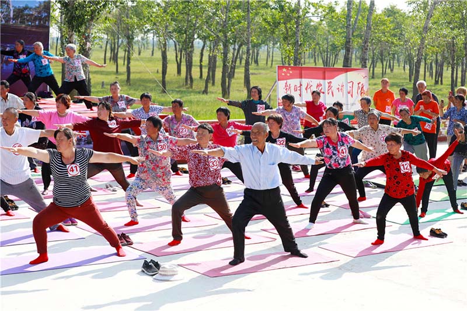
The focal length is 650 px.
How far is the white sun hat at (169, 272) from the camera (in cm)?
727.7
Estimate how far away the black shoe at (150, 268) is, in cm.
743.8
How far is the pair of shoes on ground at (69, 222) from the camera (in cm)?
985.9
